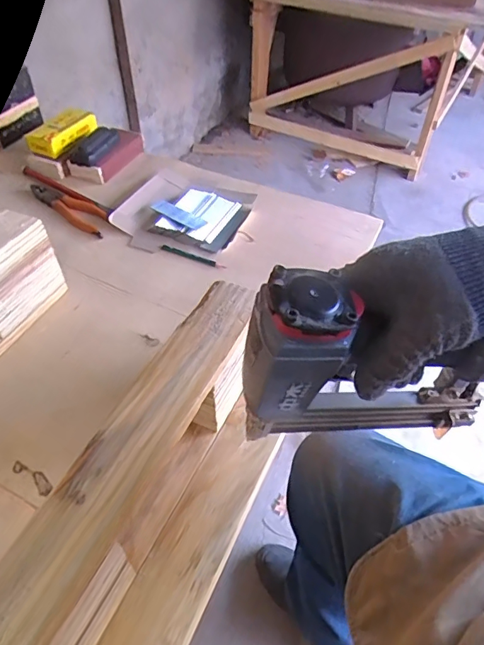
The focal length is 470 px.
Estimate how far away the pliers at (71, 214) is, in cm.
78.0
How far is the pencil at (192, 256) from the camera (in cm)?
71.5
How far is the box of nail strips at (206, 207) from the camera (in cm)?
75.8
